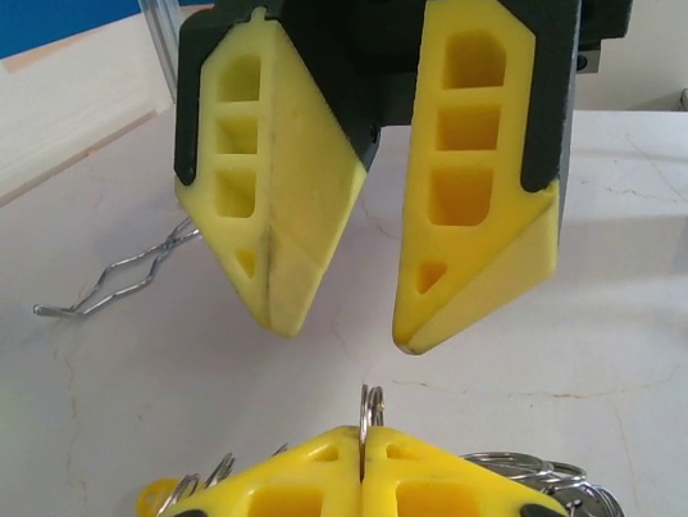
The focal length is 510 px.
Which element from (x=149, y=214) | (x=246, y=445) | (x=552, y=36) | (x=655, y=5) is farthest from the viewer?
(x=655, y=5)

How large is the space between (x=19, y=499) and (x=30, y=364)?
0.109 m

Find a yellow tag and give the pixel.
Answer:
(158, 504)

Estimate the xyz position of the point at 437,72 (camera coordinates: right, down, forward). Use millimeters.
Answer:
(17, -33, 89)

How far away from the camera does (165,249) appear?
441 millimetres

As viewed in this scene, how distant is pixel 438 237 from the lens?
0.088 meters

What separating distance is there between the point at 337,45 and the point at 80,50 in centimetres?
68.6

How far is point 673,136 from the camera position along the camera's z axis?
1.638 feet

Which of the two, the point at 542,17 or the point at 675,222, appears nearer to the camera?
the point at 542,17

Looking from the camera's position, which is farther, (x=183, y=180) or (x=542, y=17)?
(x=183, y=180)

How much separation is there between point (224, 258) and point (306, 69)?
0.047m

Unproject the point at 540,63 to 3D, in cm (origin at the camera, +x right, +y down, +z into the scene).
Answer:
(3.2, -3.2, 8.3)

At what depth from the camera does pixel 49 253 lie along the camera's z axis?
46.5 centimetres

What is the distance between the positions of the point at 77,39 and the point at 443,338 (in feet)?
2.469

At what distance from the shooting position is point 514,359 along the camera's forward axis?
0.292 meters

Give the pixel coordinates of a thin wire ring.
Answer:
(370, 411)

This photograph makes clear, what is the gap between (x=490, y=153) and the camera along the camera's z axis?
8.5 cm

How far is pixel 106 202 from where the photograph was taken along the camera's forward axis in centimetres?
53.8

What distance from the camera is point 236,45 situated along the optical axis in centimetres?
10.7
